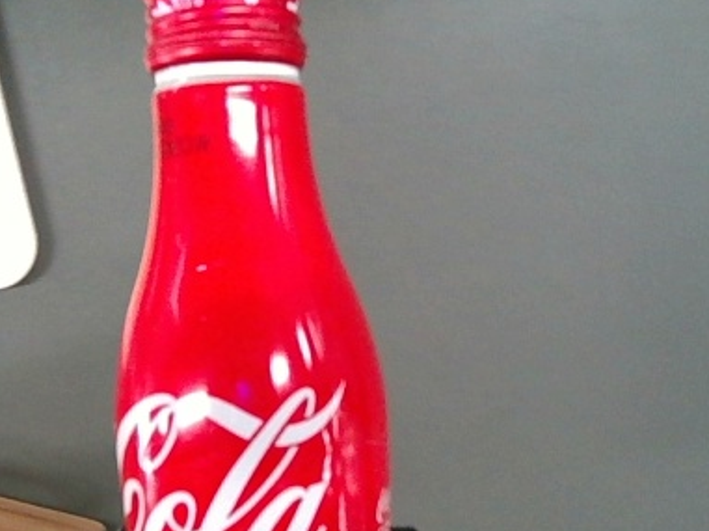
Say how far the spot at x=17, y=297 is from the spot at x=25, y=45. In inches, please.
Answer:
6.7 inches.
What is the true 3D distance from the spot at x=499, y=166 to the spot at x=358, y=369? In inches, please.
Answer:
15.5 inches.
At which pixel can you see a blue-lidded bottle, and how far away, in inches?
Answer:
The camera can't see the blue-lidded bottle from here.
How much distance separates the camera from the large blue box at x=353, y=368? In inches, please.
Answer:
I can't answer that: there isn't a large blue box in the photo.
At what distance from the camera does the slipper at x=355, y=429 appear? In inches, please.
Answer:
The camera can't see the slipper from here.
